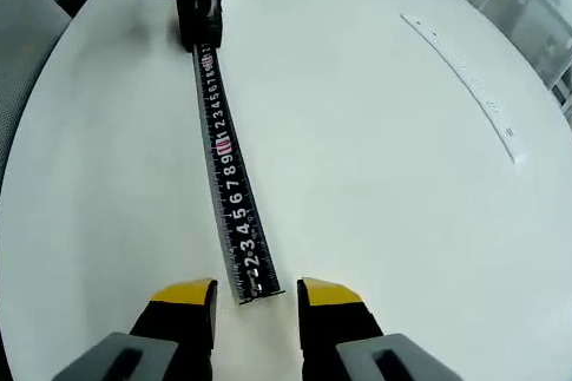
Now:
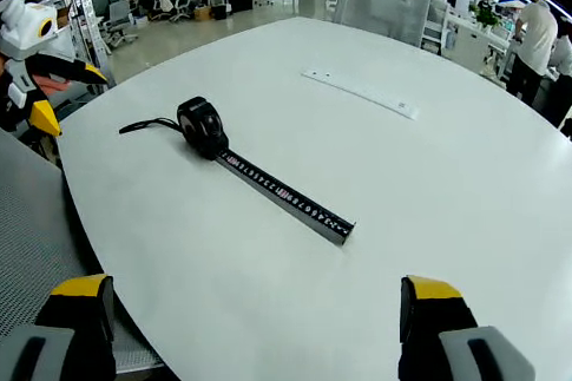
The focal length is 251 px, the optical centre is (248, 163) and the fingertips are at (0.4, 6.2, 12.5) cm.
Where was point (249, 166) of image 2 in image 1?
[217, 78]
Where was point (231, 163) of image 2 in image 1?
[203, 64]
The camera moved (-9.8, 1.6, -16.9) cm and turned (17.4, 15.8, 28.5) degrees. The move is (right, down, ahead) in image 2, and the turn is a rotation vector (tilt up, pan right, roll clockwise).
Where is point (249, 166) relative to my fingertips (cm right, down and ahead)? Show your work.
Match in image 1: (217, 78)
Lens distortion: small
Without the rotation = (217, 78) rotated by (-17.4, -15.8, -28.5) degrees = (127, 194)
Parallax in x = 127 - 249 = -122 px
Pixels from centre = 127 - 248 = -121 px
Depth = (focal length * move right - pixels from centre * move ahead) / parallax = (251 * (-9.8) - (-121) * (-16.9)) / (-122) = (-2459.8 - 2044.9) / (-122) = -4504.7 / (-122) = 36.9 cm
Right of the camera = (x - centre x) * depth / focal length = (249 - 248) * 36.9 / 251 = 0.1 cm
Down from the camera = (y - centre y) * depth / focal length = (166 - 163) * 36.9 / 251 = 0.4 cm
From the fingertips = (right, down, depth) - fingertips = (0.1, 0.4, 36.9) - (0.4, 6.2, 12.5) = (-0.3, -5.8, 24.4) cm
Is that point where the fingertips would close? no
